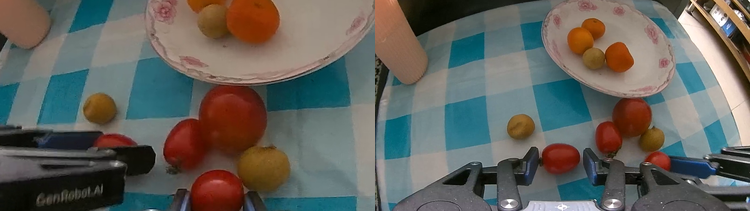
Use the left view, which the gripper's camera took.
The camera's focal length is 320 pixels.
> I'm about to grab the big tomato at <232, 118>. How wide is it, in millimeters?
41
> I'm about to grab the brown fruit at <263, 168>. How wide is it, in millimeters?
31
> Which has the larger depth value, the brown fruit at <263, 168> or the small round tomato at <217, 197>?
brown fruit
